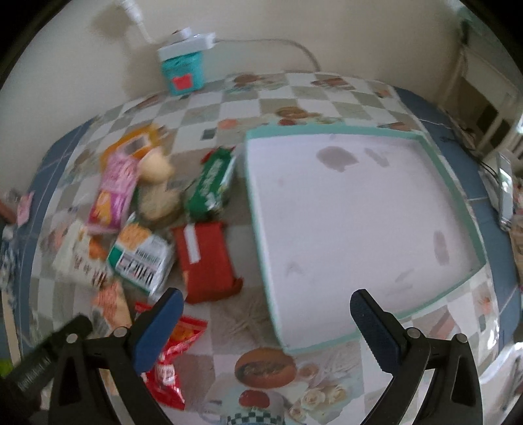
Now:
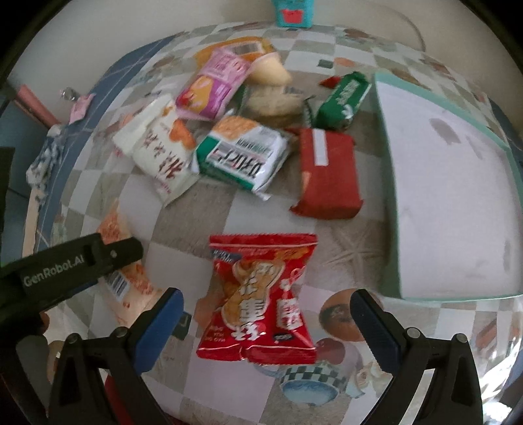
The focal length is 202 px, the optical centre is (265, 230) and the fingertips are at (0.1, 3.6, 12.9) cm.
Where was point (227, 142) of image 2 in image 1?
[128, 252]
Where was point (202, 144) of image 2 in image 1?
[111, 254]
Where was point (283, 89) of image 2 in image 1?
[165, 186]
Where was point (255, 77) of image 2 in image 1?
[144, 177]
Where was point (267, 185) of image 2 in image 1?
[162, 287]
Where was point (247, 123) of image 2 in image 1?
[141, 233]
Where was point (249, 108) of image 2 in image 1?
[142, 214]
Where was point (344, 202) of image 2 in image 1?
[217, 288]
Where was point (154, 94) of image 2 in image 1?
[74, 211]
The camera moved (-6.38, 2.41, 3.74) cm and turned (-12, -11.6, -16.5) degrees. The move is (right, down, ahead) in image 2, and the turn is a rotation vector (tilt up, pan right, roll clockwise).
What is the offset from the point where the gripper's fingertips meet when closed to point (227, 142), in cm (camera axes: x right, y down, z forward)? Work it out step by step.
In image 1: (128, 252)
Lens distortion: too large to triangulate
Depth by eye ≈ 13.9 cm
Right of the camera ≈ -2.9 cm
Down from the camera ≈ -6.6 cm
From the fingertips = (right, down, depth) - fingertips = (-2.9, -6.6, 13.9) - (0.1, 3.6, 12.9) = (-3.0, -10.2, 1.0) cm
Is that point where the fingertips would close? no
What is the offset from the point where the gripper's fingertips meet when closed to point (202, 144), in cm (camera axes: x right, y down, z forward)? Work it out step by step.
In image 1: (111, 254)
Lens distortion: too large to triangulate
Depth by eye ≈ 14.0 cm
Right of the camera ≈ -4.8 cm
Down from the camera ≈ -6.6 cm
From the fingertips = (right, down, depth) - fingertips = (-4.8, -6.6, 14.0) - (0.1, 3.6, 12.9) = (-4.9, -10.2, 1.1) cm
Is that point where the fingertips would close? no
